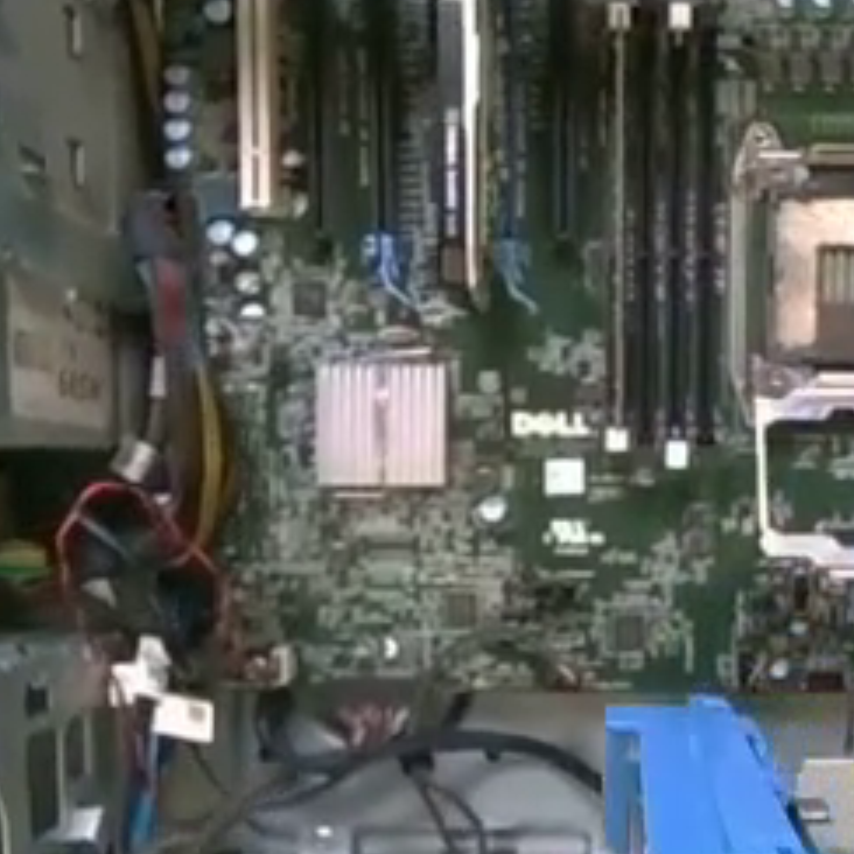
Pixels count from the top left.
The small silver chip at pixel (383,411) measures 44 mm across.
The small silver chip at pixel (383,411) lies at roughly 467 mm from the camera.
